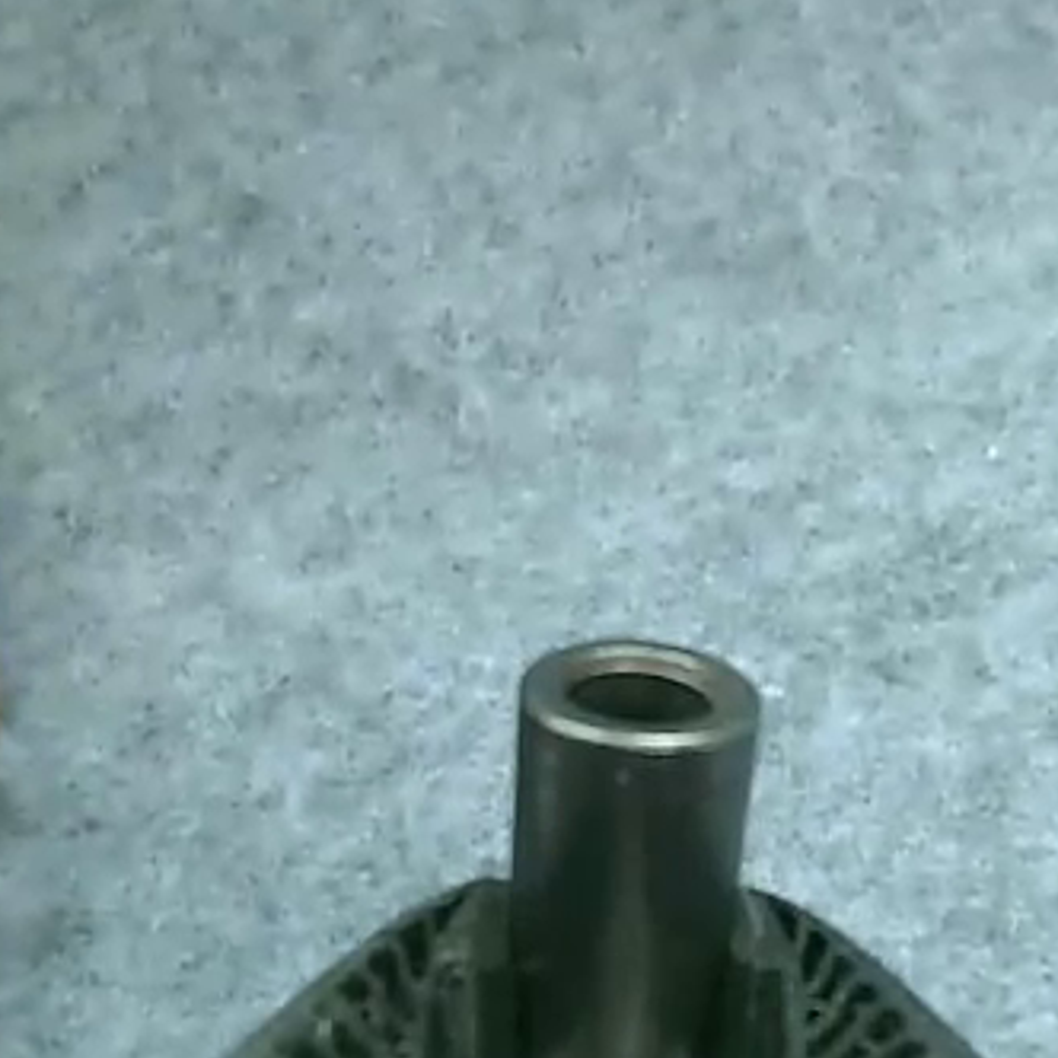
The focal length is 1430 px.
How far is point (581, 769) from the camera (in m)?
0.104
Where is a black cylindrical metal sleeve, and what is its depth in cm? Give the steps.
Position in the image: (635, 731)
Opposite edges: (514, 876), (736, 889)
Span in pixels = sqrt((736 - 514)^2 + (889 - 876)^2) = 222 px
Physical span ≈ 1.7 cm
Distance from the camera = focal length * physical span / span in pixels = 1430 * 1.7 / 222 = 11.0 cm
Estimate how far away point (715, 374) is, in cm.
20.5
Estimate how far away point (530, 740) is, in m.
0.107
